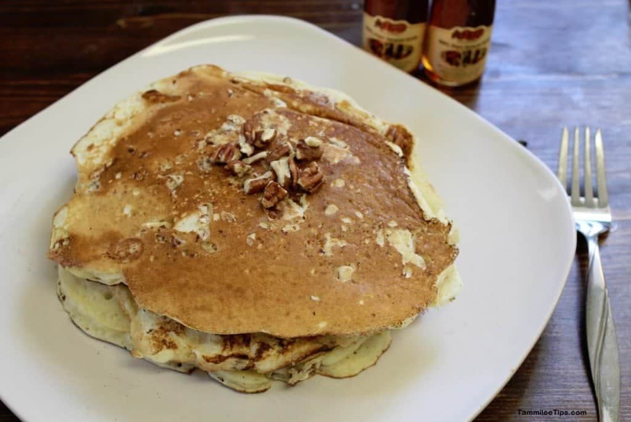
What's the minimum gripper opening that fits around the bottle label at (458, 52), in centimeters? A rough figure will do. For the bottle label at (458, 52), the width is 4 centimeters.
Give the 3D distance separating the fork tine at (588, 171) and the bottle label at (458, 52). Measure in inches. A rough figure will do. The distance of the fork tine at (588, 171) from the bottle label at (458, 52) is about 4 inches.
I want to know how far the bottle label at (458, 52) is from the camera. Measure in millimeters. In camera coordinates, the bottle label at (458, 52) has a depth of 539 millimeters.
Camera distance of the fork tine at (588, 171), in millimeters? Seen from the camera, the fork tine at (588, 171) lies at a depth of 491 millimeters.
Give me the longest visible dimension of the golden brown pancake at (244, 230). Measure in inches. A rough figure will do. The estimate for the length of the golden brown pancake at (244, 230) is 7 inches.
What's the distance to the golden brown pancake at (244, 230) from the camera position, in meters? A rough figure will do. The camera sees the golden brown pancake at (244, 230) at a depth of 0.41 meters.
